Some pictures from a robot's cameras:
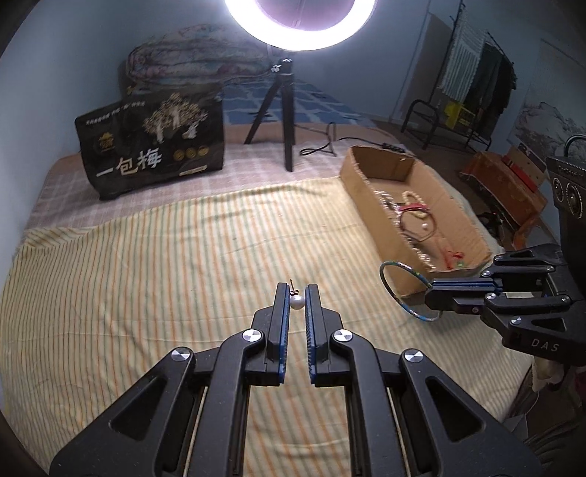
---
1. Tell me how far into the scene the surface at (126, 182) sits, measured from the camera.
Close to 28.5 cm.
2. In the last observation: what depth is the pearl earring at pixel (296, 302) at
The camera is 11.9 cm from the pearl earring at pixel (296, 302).
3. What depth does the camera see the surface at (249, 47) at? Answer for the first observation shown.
Looks like 77.2 cm.
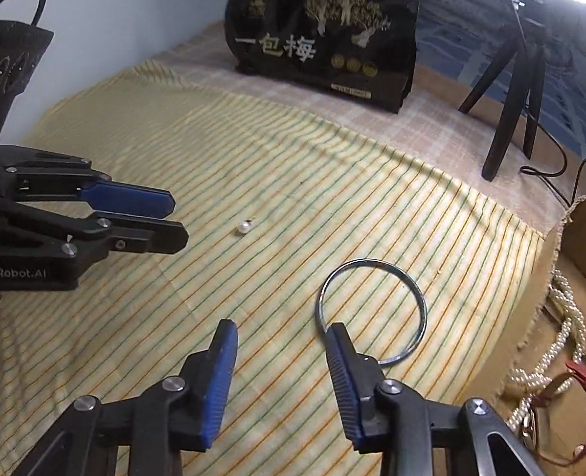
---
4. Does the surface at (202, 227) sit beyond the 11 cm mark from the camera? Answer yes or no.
Yes.
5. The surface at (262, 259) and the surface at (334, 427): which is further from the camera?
The surface at (262, 259) is further away.
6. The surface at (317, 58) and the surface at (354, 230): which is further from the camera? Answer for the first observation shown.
Probably the surface at (317, 58).
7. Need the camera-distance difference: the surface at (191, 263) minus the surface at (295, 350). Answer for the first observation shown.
About 4.2 cm further away.
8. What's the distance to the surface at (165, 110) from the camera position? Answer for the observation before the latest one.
Looks like 25.5 cm.
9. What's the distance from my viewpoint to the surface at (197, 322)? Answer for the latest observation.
Around 17.2 cm.
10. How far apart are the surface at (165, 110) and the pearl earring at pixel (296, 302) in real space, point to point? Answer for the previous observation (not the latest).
approx 31.7 cm
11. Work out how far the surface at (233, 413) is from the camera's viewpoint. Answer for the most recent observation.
The camera is 14.1 cm from the surface at (233, 413).
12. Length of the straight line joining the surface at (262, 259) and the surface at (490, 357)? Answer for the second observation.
About 16.2 cm.
